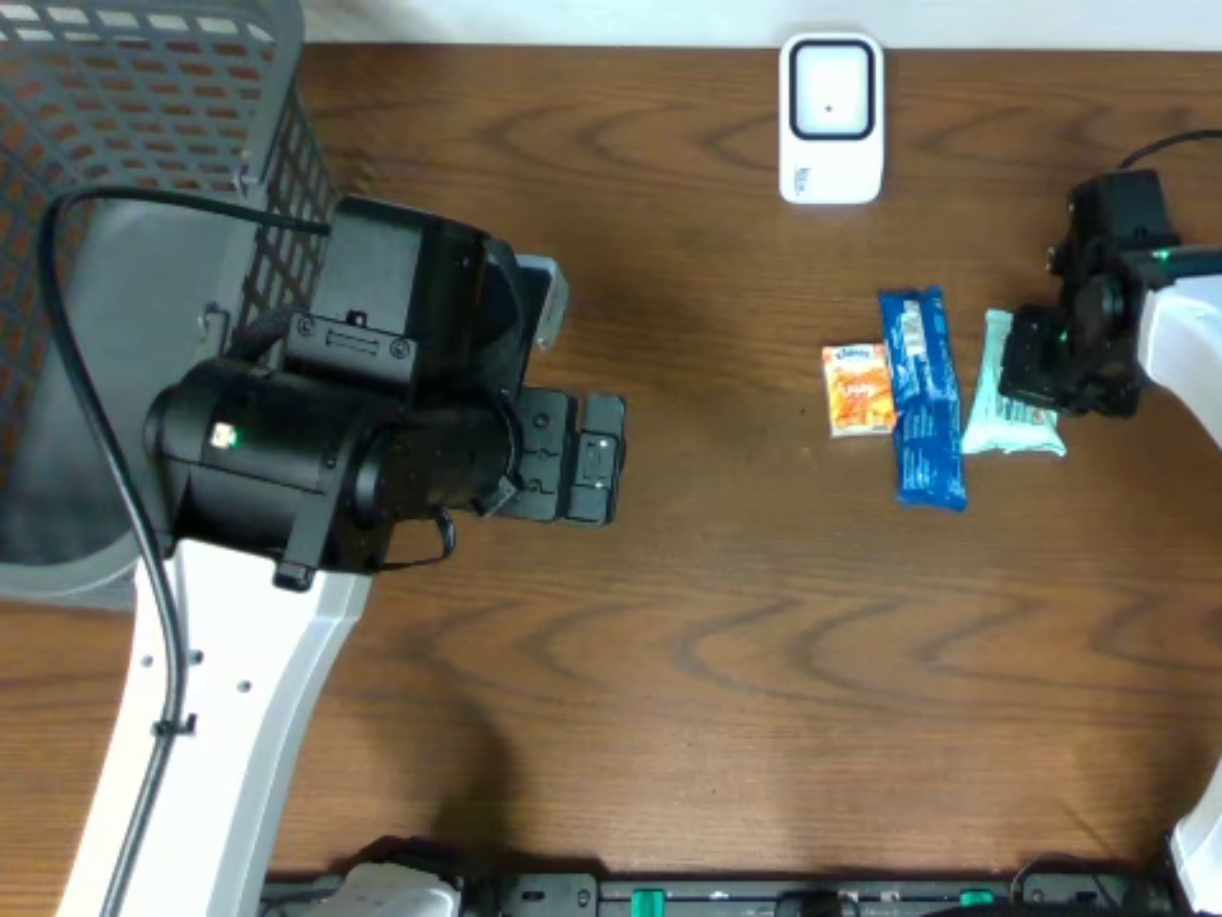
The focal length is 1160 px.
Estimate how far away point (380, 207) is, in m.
0.445
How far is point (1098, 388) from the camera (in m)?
0.821
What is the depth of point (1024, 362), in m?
0.850
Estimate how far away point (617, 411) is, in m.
0.582
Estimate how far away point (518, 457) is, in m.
0.566
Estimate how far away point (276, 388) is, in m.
0.402
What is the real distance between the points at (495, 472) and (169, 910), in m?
0.232
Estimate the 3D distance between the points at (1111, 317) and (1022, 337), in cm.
16.4
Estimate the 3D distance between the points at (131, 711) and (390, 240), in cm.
18.9
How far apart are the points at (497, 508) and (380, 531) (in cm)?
13.9
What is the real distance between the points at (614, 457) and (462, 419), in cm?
9.0
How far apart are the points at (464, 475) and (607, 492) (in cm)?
8.3
